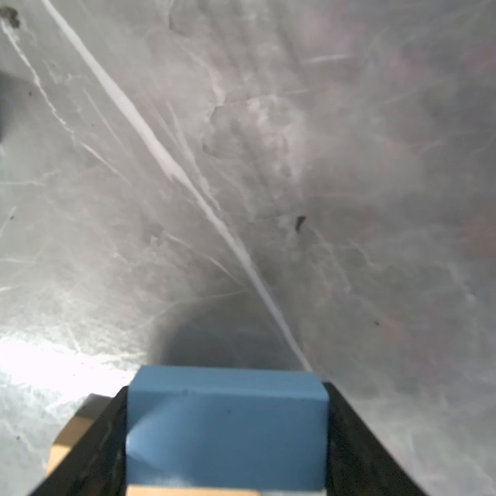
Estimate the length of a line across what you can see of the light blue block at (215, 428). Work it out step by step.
Physical size: about 5.4 cm
Opposite edges: (127, 425), (327, 432)
Apparent size = sqrt((327 - 127)^2 + (432 - 425)^2) = 200 px
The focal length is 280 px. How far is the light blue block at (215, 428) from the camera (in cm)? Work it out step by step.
Distance = focal length * physical size / apparent size = 280 * 5.4 / 200 = 7.6 cm
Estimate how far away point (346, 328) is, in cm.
10.8
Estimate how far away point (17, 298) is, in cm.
10.6
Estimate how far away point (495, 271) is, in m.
0.11
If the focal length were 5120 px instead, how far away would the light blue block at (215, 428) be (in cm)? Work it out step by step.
Distance = focal length * physical size / apparent size = 5120 * 5.4 / 200 = 138.2 cm
